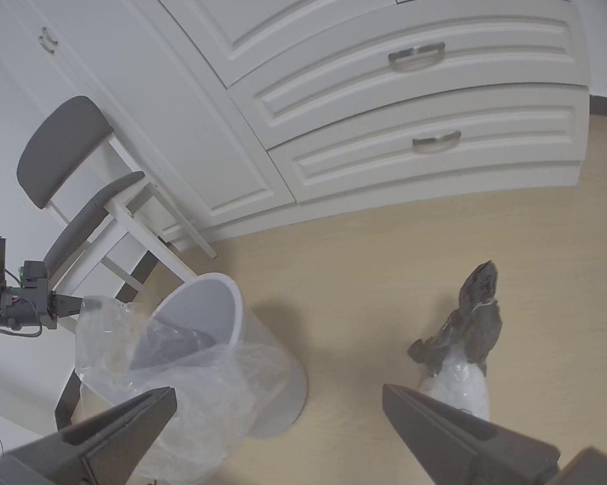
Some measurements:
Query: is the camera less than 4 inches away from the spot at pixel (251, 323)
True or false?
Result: False
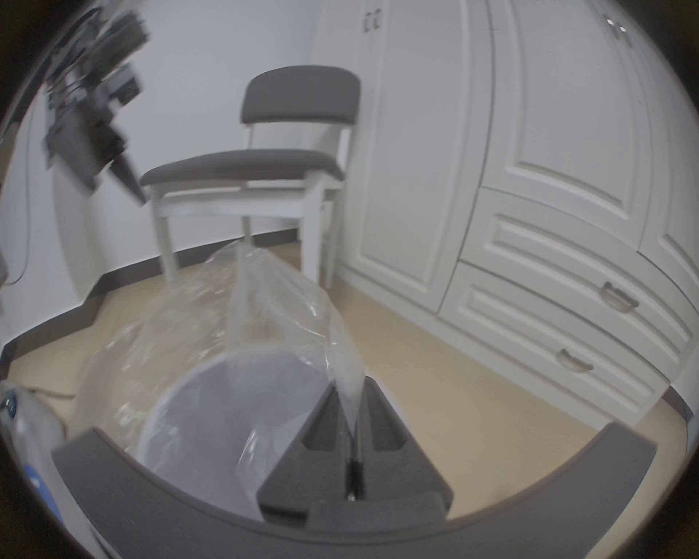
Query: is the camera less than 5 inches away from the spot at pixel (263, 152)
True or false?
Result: False
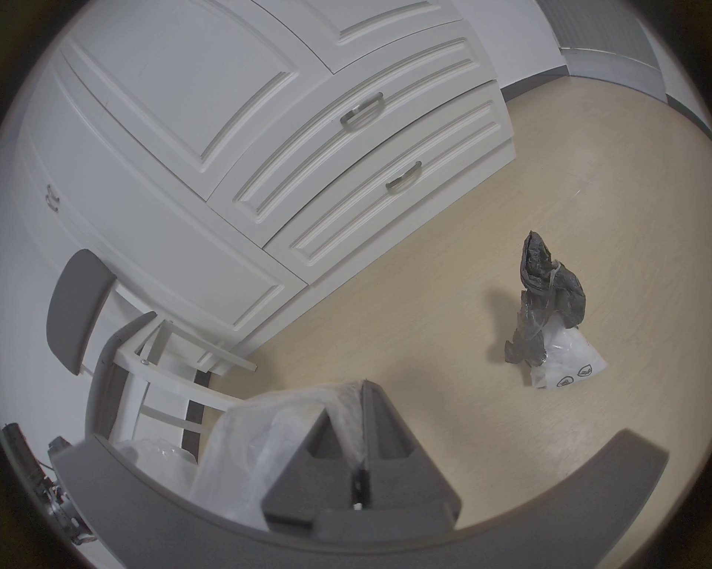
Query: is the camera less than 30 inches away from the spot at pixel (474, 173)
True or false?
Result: True
